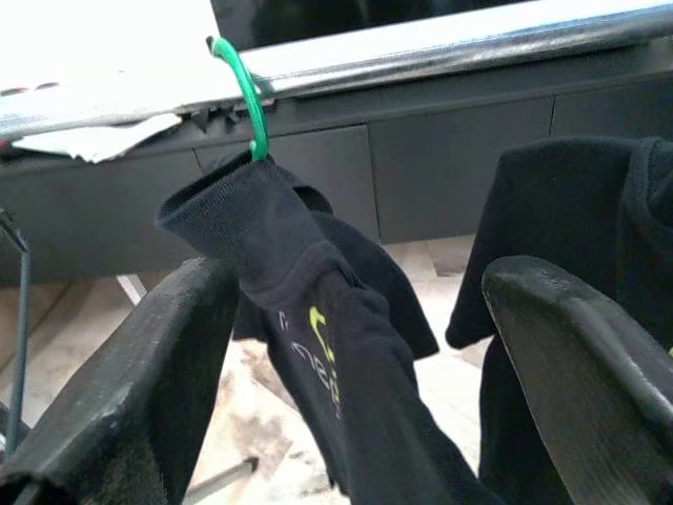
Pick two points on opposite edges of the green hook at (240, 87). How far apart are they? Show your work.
Real span ≈ 5.4 cm
Opposite edges: (221, 36), (267, 155)
Span in the image = √((267 - 221)² + (155 - 36)²) = 128 px
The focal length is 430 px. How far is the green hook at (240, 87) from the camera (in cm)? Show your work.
Distance = focal length · real span / span in the image = 430 · 5.4 / 128 = 18.1 cm
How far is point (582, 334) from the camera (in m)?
0.067
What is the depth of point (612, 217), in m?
0.249
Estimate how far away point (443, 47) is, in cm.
16.4
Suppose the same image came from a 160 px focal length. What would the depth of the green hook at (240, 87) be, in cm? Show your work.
Distance = focal length · real span / span in the image = 160 · 5.4 / 128 = 6.8 cm
